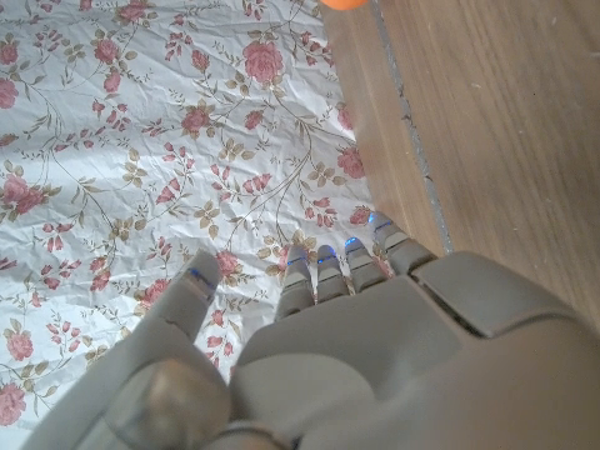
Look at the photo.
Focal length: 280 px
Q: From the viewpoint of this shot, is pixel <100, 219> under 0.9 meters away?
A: yes
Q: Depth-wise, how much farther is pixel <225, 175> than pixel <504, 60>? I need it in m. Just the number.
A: 0.410
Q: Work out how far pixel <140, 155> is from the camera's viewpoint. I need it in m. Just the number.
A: 0.569
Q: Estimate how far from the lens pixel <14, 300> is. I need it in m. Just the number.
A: 0.528
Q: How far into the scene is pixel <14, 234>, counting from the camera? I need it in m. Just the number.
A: 0.562
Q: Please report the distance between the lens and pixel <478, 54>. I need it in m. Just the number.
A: 0.154
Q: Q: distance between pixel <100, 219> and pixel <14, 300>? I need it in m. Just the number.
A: 0.184
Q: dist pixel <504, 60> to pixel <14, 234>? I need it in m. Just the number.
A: 0.765
